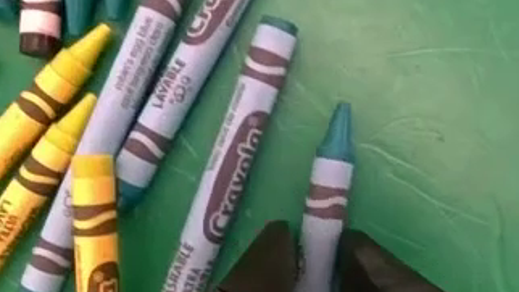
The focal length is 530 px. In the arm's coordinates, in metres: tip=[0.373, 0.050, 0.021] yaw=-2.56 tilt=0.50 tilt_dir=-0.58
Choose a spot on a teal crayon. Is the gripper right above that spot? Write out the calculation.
Teal crayon: at (323, 220)
Where the gripper would land: (317, 252)
Gap right in the image ≈ 0.001 m
Gap up in the image ≈ 0.007 m
Image right, in the arm's axes = (cos(yaw), sin(yaw)) = (cos(-2.56), sin(-2.56)) = (-0.836, -0.549)
Image up, in the arm's axes = (-sin(yaw), cos(yaw)) = (0.549, -0.836)
Move = gap right × image right + gap up × image up = 0.001 × (-0.836, -0.549) + 0.007 × (0.549, -0.836) = (0.003, -0.006) m
Goal = tip + move = (0.373, 0.050) + (0.003, -0.006) = (0.376, 0.044) m
Distance to move = √(0.003² + (-0.006)²) = 0.007 m
Lined up (within 0.02 m)? 0.007 < 0.02, so yes
